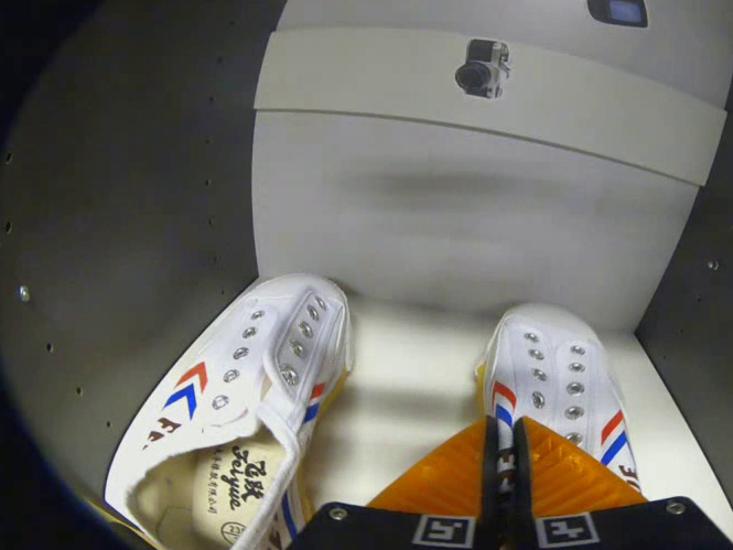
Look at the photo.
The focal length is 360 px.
[request] Need to know the nearer one: the spot at pixel (434, 338) or the spot at pixel (303, 232).
[reply] the spot at pixel (434, 338)
[request] Need to know the nearer one: the spot at pixel (318, 93) or the spot at pixel (669, 481).
[reply] the spot at pixel (669, 481)
[request] Give the depth of the spot at pixel (376, 65) relative to the camera.
[reply] 7.7 in
[request] Tell me the distance between the camera and the spot at pixel (602, 38).
[reply] 5.6 in
[request] What's the z-distance of the spot at pixel (510, 13) from the camera?
[reply] 6.1 in
